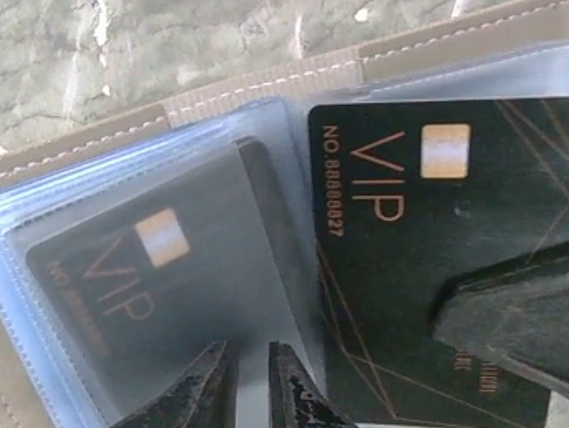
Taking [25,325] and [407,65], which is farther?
[407,65]

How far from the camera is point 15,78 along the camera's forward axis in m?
0.128

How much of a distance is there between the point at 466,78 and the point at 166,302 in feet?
0.276

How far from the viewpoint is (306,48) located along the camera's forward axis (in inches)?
5.78

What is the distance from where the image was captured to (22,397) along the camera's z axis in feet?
0.481

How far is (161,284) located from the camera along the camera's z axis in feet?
0.450

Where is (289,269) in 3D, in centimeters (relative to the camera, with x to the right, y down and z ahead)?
(0.1, 1.3, 14.6)

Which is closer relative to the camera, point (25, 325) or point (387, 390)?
point (25, 325)

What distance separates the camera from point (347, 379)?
0.159 m

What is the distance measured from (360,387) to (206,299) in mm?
47

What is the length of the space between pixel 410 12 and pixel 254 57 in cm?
3.8

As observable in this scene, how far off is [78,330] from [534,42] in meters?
0.127

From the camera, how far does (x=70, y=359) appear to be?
13.5 centimetres

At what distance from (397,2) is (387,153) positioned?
4.0cm

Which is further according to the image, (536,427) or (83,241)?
(536,427)

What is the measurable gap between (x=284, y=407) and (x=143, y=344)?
0.047 m

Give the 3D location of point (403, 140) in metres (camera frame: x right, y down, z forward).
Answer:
(0.024, -0.014, 0.131)

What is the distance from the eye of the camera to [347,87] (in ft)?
0.498

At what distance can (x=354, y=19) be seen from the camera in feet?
0.488

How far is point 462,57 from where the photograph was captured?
6.21 inches

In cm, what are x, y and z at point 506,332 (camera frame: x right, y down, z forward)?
(4.7, 2.5, 13.7)
